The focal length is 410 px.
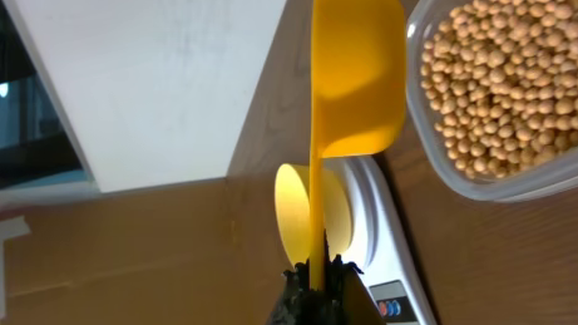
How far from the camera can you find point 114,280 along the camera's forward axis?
1.100 metres

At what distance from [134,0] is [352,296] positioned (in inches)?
22.75

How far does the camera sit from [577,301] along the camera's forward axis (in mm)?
231

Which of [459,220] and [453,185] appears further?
[459,220]

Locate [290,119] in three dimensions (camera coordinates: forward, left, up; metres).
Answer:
(0.655, -0.003, 0.069)

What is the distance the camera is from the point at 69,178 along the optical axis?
113.4 centimetres

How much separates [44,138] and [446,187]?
0.930 meters

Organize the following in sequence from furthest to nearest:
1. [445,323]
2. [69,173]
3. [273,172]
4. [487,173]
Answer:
[69,173], [273,172], [445,323], [487,173]

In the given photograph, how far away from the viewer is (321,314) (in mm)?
75

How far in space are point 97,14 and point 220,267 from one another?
79.0 cm

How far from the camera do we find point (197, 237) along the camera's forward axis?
3.895 feet

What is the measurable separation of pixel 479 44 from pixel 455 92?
27 millimetres

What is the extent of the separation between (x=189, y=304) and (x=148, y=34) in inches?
30.07

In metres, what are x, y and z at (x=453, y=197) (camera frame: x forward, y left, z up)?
(0.319, -0.132, -0.028)

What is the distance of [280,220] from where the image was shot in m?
0.487

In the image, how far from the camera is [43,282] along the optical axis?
3.480 ft

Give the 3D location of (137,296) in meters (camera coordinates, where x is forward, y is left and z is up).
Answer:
(1.098, 0.398, -0.353)

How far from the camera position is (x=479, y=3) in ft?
0.651

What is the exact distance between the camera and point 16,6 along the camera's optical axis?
533mm

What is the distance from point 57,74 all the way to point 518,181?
0.700m

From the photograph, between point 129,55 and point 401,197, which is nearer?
point 401,197

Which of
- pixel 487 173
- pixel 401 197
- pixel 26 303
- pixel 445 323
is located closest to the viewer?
pixel 487 173

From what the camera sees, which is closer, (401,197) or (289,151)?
(401,197)
